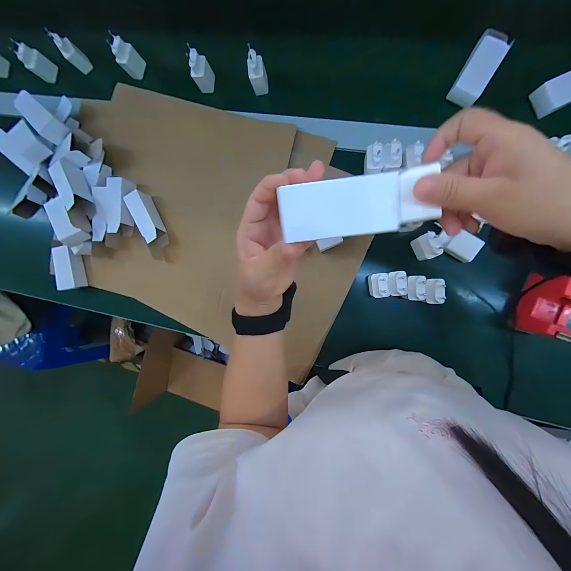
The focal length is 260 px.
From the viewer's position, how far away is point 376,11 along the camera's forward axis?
1.488ft

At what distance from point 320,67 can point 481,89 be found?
0.944ft

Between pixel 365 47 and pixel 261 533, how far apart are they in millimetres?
691

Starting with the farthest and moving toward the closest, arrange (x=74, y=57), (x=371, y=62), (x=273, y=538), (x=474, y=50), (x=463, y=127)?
(x=74, y=57) → (x=371, y=62) → (x=474, y=50) → (x=463, y=127) → (x=273, y=538)

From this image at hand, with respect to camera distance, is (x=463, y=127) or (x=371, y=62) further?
(x=371, y=62)

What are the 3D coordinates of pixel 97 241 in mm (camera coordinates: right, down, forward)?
(-369, -86, 510)

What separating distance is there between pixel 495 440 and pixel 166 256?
0.56 m

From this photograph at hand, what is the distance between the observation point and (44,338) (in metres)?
0.94

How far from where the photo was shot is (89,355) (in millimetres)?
1396

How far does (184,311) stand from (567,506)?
25.45 inches

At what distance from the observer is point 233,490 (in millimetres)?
181

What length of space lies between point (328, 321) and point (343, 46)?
0.52 m

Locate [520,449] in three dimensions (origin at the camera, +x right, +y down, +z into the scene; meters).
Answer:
(0.146, 0.102, 0.161)

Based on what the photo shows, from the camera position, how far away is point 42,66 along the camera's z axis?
56.1 centimetres

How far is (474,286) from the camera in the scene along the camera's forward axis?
0.46 metres

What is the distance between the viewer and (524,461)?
156mm

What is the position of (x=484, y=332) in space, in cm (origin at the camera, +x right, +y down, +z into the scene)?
(34.7, 8.2, 45.4)

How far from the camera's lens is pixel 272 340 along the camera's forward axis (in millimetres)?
309

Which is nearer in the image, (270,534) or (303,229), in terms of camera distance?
(270,534)

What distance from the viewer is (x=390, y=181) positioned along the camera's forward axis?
0.640 ft

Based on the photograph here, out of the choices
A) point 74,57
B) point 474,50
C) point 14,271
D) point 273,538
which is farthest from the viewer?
point 14,271

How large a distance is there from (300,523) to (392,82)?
2.127 ft
